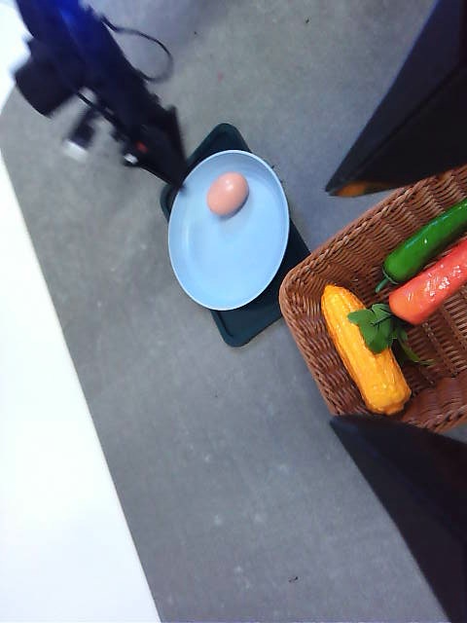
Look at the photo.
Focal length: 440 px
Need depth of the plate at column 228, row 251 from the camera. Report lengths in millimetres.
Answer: Maybe 598mm.
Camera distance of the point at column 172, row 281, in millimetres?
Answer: 672mm, roughly.
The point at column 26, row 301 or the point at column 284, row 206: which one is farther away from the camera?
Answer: Farther: the point at column 26, row 301
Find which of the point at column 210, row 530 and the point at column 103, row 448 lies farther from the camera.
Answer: The point at column 103, row 448.
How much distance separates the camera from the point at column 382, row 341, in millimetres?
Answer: Looks like 418mm.
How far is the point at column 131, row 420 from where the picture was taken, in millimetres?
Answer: Around 732mm.
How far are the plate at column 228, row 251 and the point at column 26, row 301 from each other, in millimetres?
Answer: It comes to 477mm.
